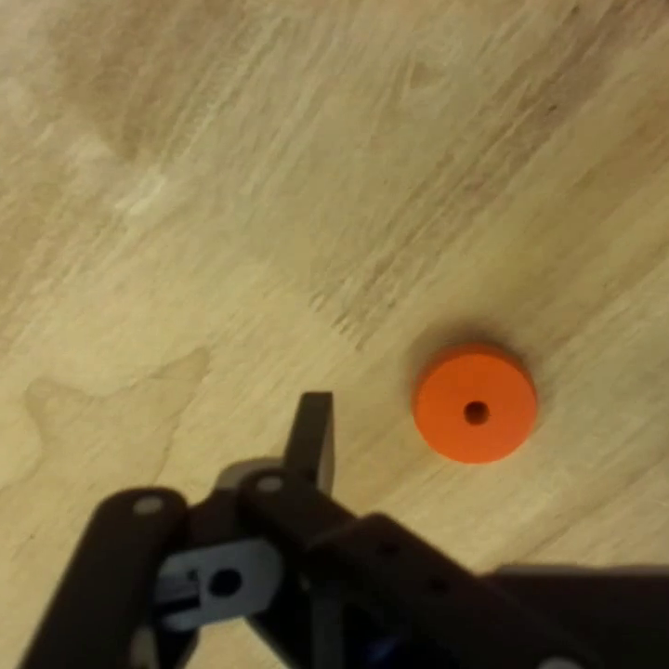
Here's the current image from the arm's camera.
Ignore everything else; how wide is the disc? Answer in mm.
36

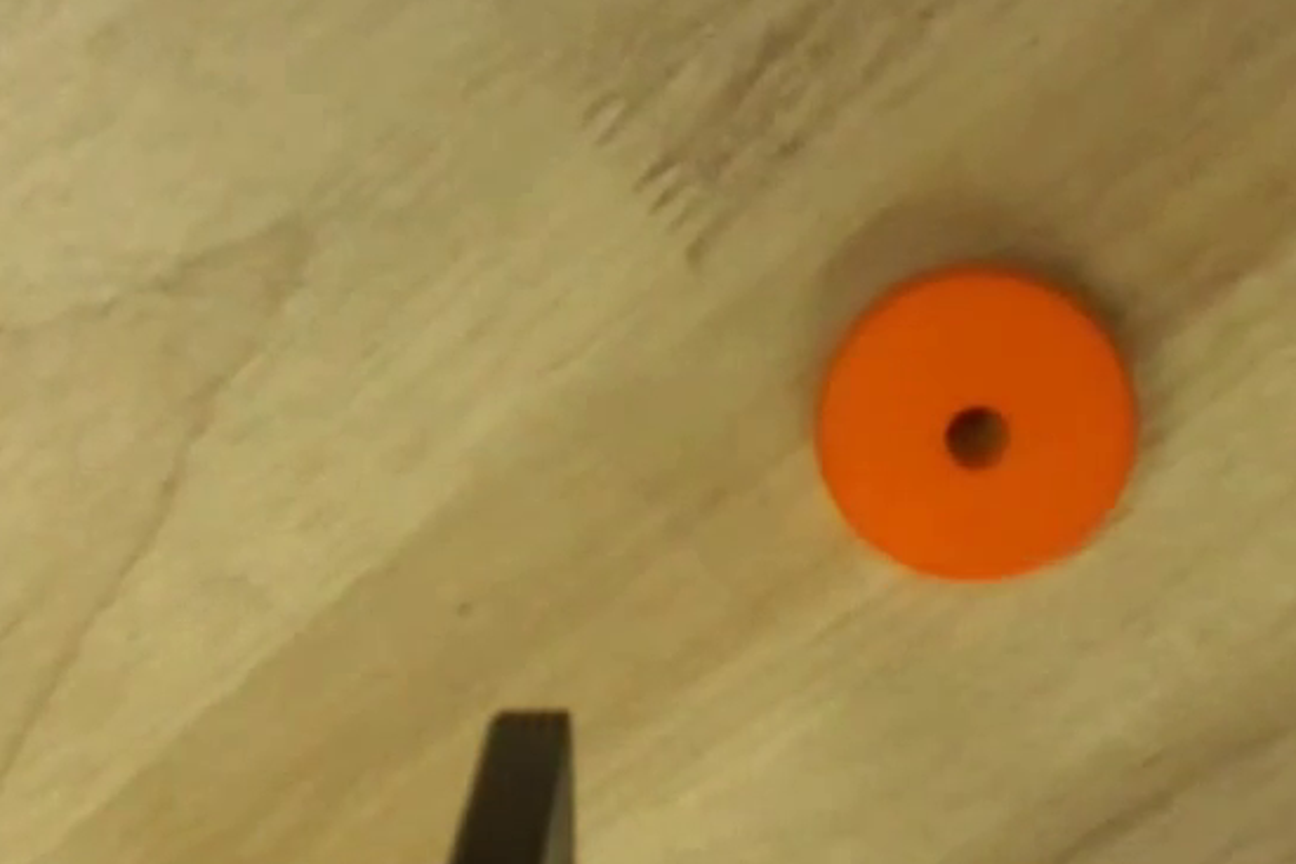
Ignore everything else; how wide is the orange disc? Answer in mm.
36

